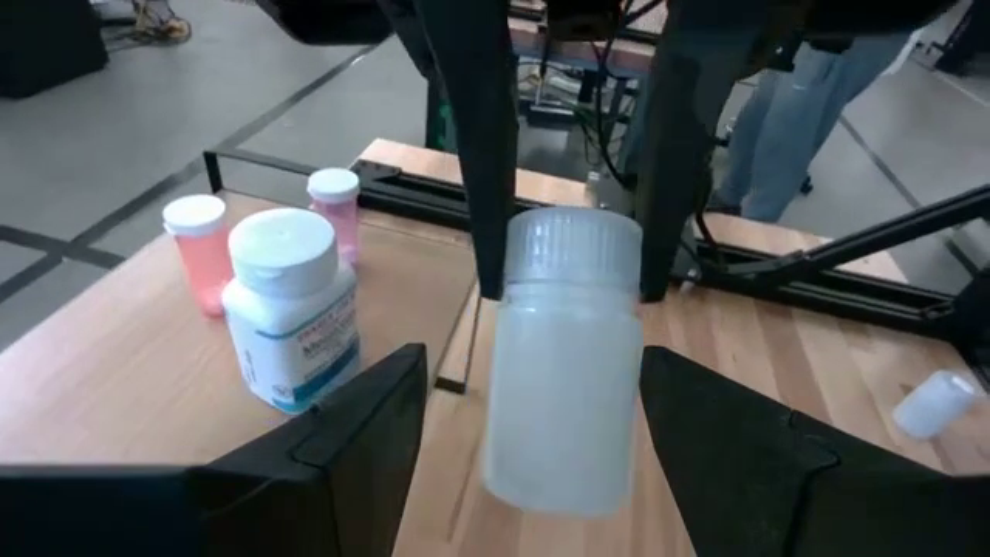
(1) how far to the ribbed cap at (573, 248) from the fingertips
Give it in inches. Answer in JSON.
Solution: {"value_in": 1.1}
